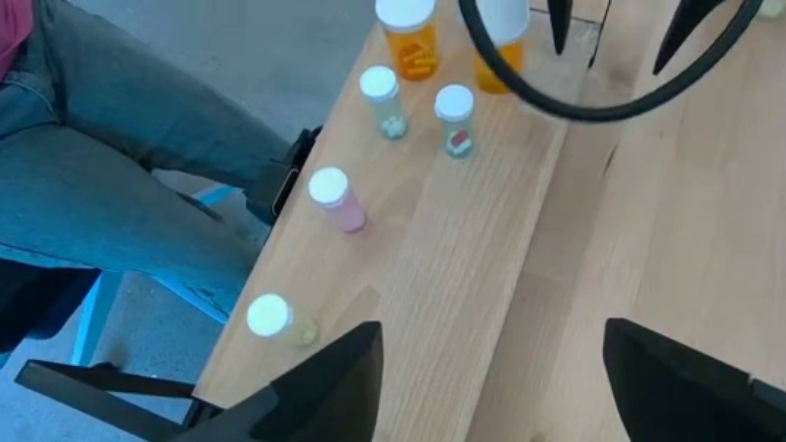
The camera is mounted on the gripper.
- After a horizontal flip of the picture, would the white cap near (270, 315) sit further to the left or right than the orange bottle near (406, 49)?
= right
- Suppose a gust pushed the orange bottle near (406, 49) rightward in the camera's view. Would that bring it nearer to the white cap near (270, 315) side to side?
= no
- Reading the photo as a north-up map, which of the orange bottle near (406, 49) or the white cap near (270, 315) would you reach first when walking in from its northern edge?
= the orange bottle
